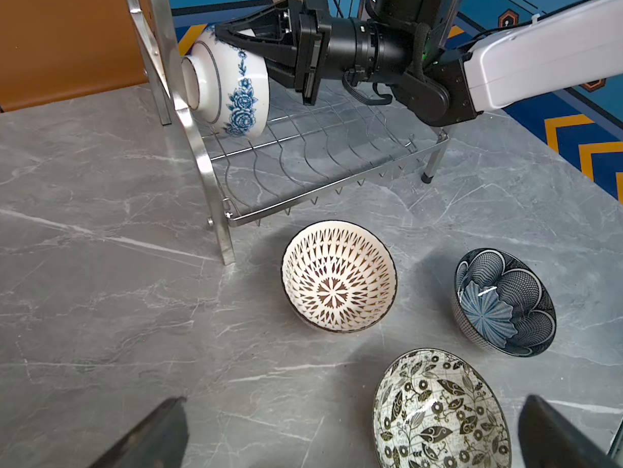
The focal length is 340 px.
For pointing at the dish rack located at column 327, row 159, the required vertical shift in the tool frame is down.
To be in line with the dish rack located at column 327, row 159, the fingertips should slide 4.2 centimetres to the left.
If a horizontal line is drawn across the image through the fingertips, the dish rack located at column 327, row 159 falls above it.
